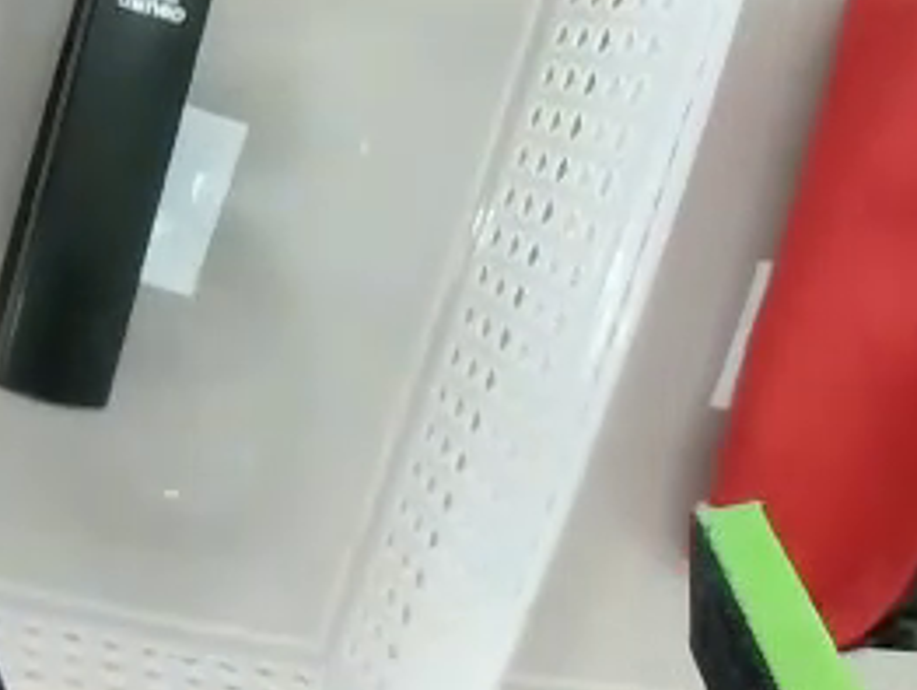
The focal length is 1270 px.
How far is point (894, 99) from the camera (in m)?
0.338
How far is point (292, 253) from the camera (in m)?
0.354
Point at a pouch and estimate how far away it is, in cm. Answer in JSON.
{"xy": [901, 295], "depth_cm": 33.4}
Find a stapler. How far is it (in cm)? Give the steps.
Location: (99, 169)
Edge pixels: (34, 157), (160, 189)
Span in pixels = sqrt((160 - 34)^2 + (189 - 157)^2) = 130 px
Real span ≈ 3.0 cm
Depth = focal length * real span / span in pixels = 1270 * 3.0 / 130 = 29.3 cm
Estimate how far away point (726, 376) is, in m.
0.396
